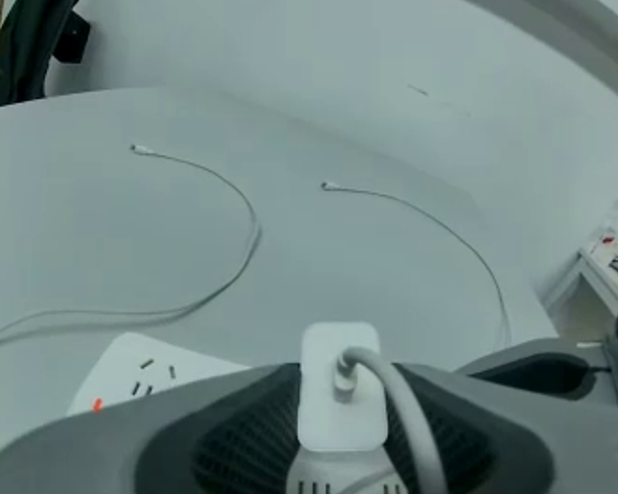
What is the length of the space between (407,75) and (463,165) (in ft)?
1.221

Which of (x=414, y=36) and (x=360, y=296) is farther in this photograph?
(x=414, y=36)

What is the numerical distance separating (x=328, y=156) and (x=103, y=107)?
51.0 centimetres

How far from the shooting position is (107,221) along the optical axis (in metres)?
0.251

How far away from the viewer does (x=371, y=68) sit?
0.846 m

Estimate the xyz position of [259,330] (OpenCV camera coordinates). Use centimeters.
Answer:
(-3.8, 6.4, 21.3)

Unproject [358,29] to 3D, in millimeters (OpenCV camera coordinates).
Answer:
(155, -745, 797)

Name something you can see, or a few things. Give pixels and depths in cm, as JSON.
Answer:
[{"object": "charger", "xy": [339, 375], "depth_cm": 10.5}]

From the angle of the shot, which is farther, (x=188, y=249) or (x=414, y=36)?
(x=414, y=36)

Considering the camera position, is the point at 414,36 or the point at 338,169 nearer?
the point at 338,169

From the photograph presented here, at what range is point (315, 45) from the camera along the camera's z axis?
871mm

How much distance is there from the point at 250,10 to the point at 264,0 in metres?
0.071

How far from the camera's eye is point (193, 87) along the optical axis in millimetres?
1102

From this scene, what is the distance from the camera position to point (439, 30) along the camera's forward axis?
71.3cm

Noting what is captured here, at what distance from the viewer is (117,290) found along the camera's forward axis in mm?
198

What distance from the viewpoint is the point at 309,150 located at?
633mm

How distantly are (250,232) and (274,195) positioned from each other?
108mm

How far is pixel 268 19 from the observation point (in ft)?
2.875
